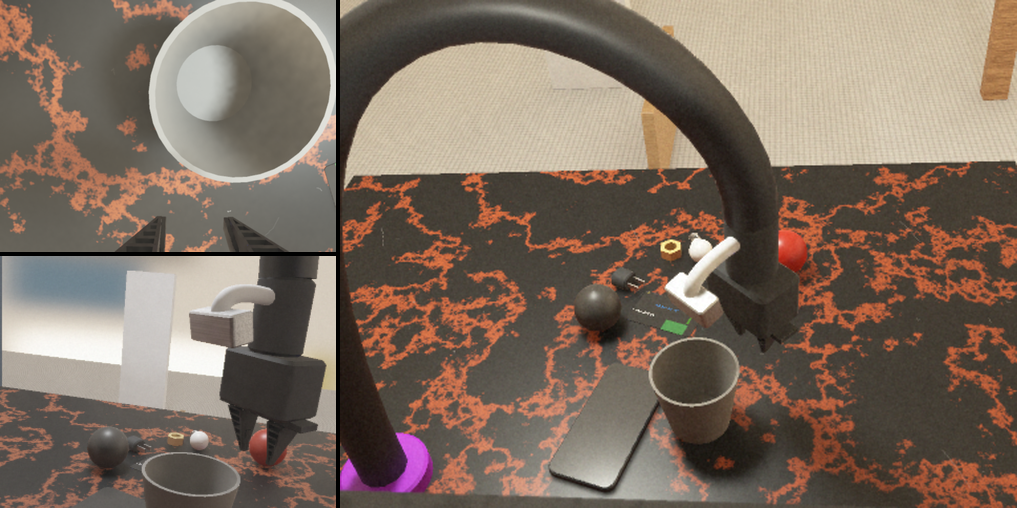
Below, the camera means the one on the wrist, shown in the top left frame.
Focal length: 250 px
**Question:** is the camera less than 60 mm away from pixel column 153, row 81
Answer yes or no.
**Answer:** no

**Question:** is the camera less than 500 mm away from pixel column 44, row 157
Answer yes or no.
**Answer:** yes

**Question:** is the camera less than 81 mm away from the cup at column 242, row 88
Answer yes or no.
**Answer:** no

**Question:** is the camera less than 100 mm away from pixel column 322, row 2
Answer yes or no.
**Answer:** no

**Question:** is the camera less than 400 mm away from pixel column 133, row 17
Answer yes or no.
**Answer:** yes

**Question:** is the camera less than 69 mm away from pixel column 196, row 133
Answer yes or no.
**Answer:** no

